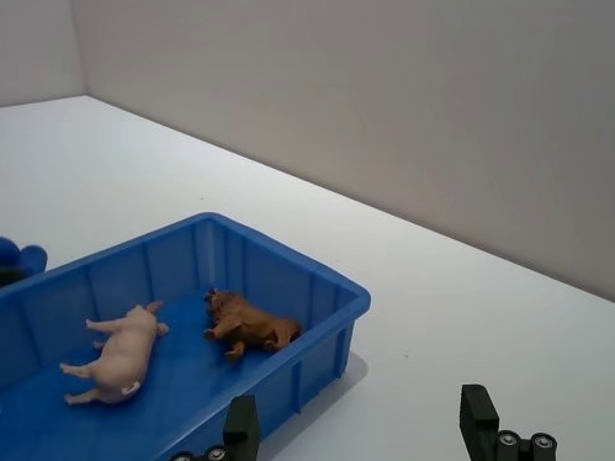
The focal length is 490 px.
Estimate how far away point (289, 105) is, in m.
0.634
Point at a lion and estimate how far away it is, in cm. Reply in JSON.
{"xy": [248, 324], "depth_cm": 37.0}
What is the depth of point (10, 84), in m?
0.765
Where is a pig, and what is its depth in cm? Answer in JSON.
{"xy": [120, 354], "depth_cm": 32.8}
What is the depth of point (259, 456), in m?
0.312
